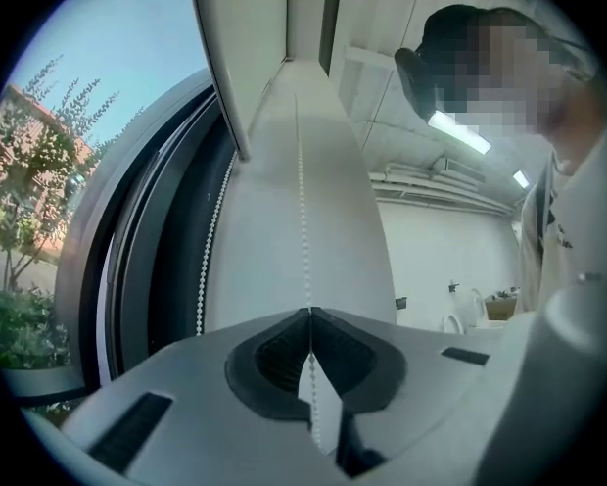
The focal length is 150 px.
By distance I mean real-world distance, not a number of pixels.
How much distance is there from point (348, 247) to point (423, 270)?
7.289ft

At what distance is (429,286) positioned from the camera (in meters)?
1.610

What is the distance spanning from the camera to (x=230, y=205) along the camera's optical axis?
19.3cm

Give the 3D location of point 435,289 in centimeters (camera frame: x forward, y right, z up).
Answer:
(159.2, 181.3, -66.0)

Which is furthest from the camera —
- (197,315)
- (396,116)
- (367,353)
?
(396,116)

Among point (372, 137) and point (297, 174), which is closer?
point (297, 174)

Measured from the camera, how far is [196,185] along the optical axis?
16.0 centimetres

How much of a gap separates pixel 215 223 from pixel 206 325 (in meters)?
0.127

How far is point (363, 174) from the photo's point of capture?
8.37 inches

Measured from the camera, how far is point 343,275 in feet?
0.539

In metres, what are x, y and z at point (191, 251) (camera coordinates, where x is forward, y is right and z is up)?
(0.138, -0.121, -0.010)

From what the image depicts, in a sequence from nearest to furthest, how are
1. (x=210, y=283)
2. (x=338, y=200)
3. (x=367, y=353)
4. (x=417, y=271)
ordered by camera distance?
(x=367, y=353), (x=210, y=283), (x=338, y=200), (x=417, y=271)

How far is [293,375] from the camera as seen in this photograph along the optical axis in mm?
80

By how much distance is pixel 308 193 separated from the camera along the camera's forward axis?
0.199 meters

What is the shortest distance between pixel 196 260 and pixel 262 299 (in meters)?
0.085

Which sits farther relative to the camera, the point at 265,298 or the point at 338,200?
the point at 338,200

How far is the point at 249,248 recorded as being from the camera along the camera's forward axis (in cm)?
17.4

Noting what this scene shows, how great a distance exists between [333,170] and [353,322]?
0.692 ft

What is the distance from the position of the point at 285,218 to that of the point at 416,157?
2397 millimetres

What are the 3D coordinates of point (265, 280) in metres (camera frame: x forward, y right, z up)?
(0.162, -0.043, -0.043)

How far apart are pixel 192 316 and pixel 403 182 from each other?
7.502ft

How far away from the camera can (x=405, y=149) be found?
1.478 meters

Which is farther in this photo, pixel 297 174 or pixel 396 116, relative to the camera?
pixel 396 116
